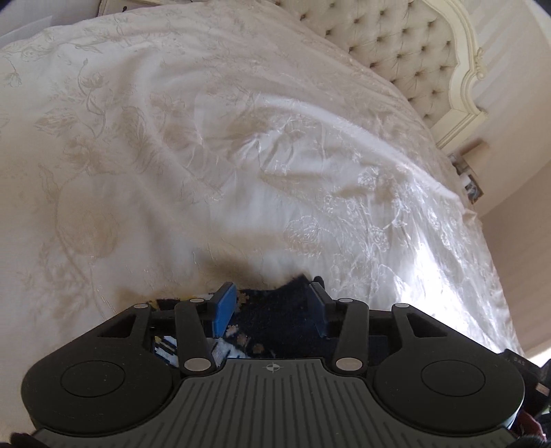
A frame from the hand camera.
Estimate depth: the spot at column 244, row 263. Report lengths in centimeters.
23.4 centimeters
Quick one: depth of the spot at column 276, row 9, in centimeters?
92.5 centimeters
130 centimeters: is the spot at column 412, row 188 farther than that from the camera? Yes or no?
No
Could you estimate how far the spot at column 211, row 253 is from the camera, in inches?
8.6 inches
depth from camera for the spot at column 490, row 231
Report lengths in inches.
67.1 inches
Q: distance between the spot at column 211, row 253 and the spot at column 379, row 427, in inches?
7.7 inches
